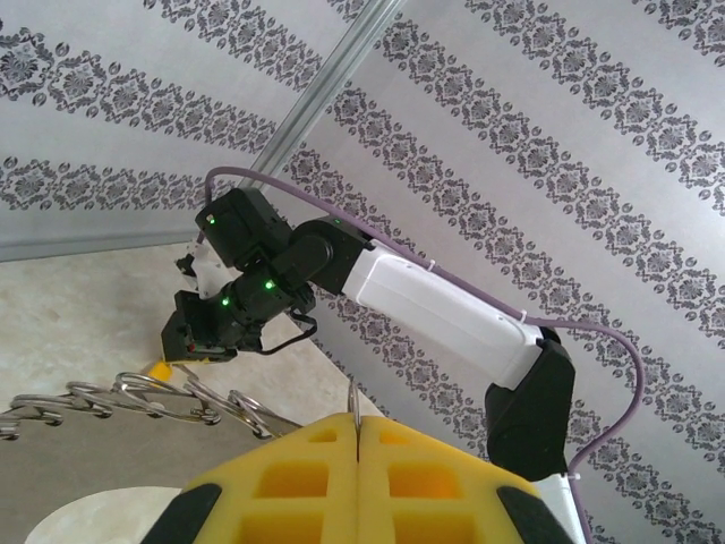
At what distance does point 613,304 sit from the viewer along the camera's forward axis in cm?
68.9

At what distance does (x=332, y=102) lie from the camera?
31.28 inches

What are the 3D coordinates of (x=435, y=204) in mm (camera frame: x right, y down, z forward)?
(137, -121, 760)

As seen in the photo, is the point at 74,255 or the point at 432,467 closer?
the point at 432,467

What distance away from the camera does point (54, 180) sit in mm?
518

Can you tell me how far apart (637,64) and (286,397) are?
2.274ft

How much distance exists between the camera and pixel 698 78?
61.2cm

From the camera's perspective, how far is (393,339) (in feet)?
2.685

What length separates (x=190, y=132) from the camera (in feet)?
2.090

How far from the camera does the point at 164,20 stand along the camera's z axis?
478mm

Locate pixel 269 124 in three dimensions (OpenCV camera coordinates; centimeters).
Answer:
(-14.9, -26.3, 77.3)

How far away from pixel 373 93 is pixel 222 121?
264mm

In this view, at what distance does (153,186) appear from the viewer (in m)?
0.662

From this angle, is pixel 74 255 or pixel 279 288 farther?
pixel 74 255

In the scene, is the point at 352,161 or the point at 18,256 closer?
the point at 18,256

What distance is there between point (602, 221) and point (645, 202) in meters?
0.063

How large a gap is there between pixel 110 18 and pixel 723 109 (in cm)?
76.9
